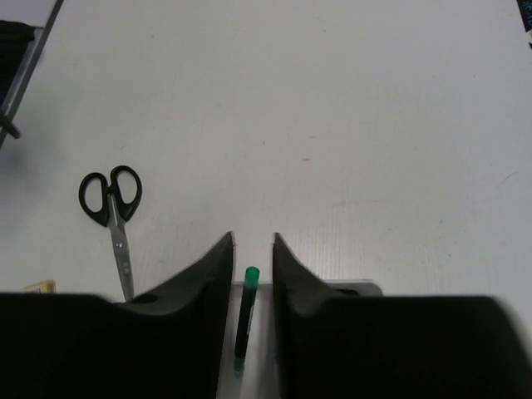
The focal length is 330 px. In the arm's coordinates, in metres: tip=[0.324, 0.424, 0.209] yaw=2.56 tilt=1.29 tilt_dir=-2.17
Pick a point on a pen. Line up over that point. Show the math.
Pen: at (252, 272)
Spot straight below the gripper: (250, 272)
Offset right in the image: about 0.001 m
Offset up in the image: about 0.000 m
Image right, in the arm's axes = (cos(yaw), sin(yaw)) = (cos(2.56), sin(2.56)) = (-0.836, 0.549)
Image up, in the arm's axes = (-sin(yaw), cos(yaw)) = (-0.549, -0.836)
Move = offset right * image right + offset up * image up = 0.001 * (-0.836, 0.549) + 0.000 * (-0.549, -0.836) = (-0.001, 0.001) m
Target = tip + move = (0.324, 0.424) + (-0.001, 0.001) = (0.323, 0.425) m
Length of the move = sqrt((-0.001)^2 + 0.001^2) = 0.001 m
Lined up before the move (within 0.02 m)? 0.001 < 0.02, so yes
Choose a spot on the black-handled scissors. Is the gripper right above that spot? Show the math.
Black-handled scissors: at (115, 212)
Spot straight below the gripper: (250, 272)
Offset right in the image: about -0.141 m
Offset up in the image: about 0.081 m
Image right, in the arm's axes = (cos(yaw), sin(yaw)) = (cos(2.56), sin(2.56)) = (-0.836, 0.549)
Image up, in the arm's axes = (-sin(yaw), cos(yaw)) = (-0.549, -0.836)
Move = offset right * image right + offset up * image up = -0.141 * (-0.836, 0.549) + 0.081 * (-0.549, -0.836) = (0.073, -0.145) m
Target = tip + move = (0.324, 0.424) + (0.073, -0.145) = (0.397, 0.279) m
Length of the move = sqrt(0.073^2 + (-0.145)^2) = 0.162 m
Lined up (within 0.02 m)? 0.162 >= 0.02, so no
